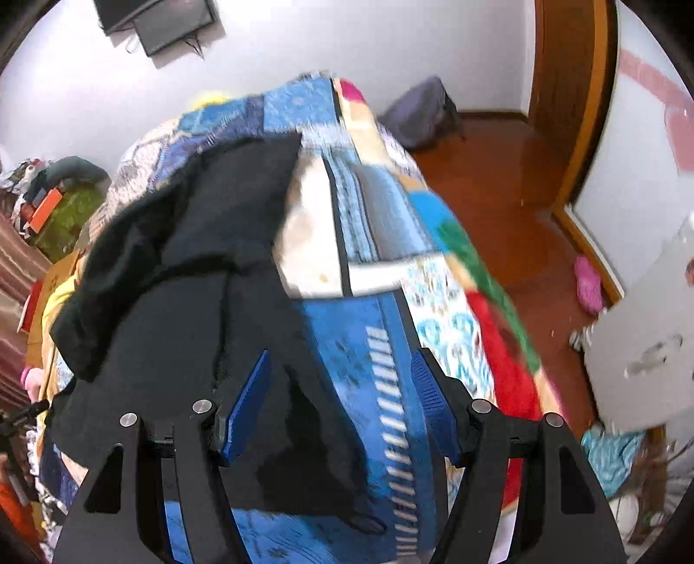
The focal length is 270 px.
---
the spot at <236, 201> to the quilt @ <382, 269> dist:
168mm
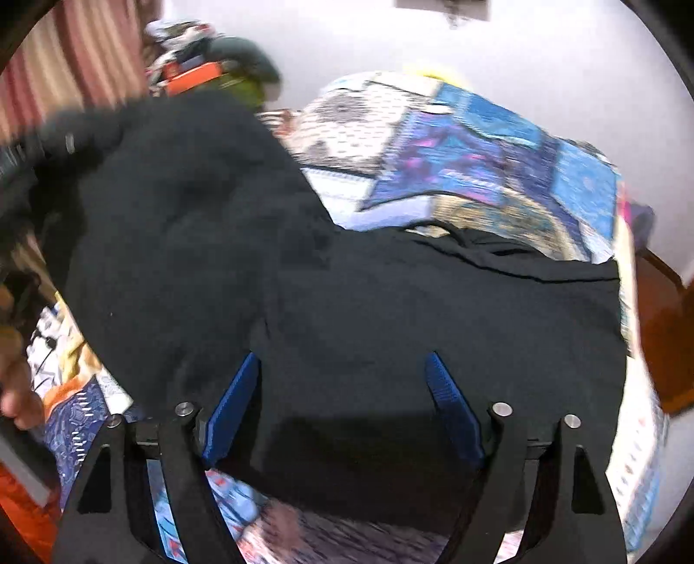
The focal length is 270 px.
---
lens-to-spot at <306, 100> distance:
1254mm
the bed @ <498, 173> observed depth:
273mm
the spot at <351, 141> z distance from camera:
391mm
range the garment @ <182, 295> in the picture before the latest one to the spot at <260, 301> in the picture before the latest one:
74mm
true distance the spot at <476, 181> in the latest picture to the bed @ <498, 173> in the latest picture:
50mm
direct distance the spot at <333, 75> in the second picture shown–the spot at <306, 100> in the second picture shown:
241mm
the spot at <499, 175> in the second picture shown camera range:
271mm
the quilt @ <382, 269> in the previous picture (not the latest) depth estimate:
208mm
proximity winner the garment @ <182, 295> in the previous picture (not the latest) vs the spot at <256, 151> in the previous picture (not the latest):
The garment @ <182, 295> in the previous picture (not the latest)
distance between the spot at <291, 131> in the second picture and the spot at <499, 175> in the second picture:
381mm
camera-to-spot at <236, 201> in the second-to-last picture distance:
257mm
